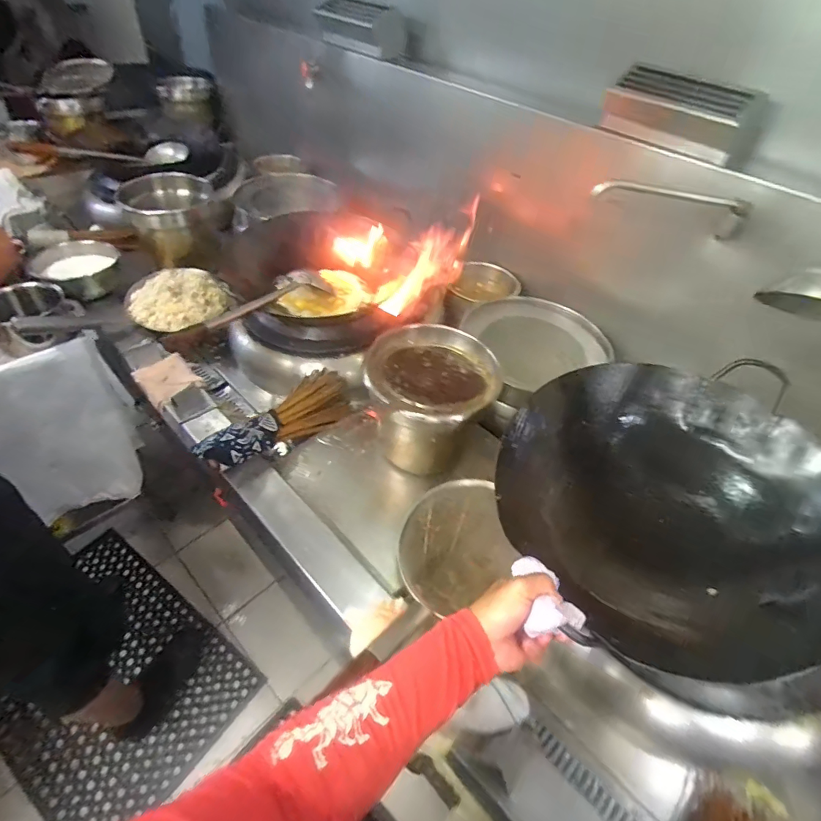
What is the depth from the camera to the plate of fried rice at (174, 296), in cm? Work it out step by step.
Opposite edges: (129, 317), (224, 283)
Real size across the line of sight ≈ 24.0 cm
Apparent size = √((224 − 129)² + (317 − 283)²) = 101 px
Focal length ≈ 460 px
Depth = focal length × real size / apparent size = 460 × 24.0 / 101 = 109.3 cm
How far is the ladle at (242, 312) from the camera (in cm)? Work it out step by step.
Opposite edges: (160, 338), (323, 279)
Real size across the line of sight ≈ 35.9 cm
Apparent size = √((323 − 160)² + (338 − 279)²) = 173 px
Depth = focal length × real size / apparent size = 460 × 35.9 / 173 = 95.5 cm
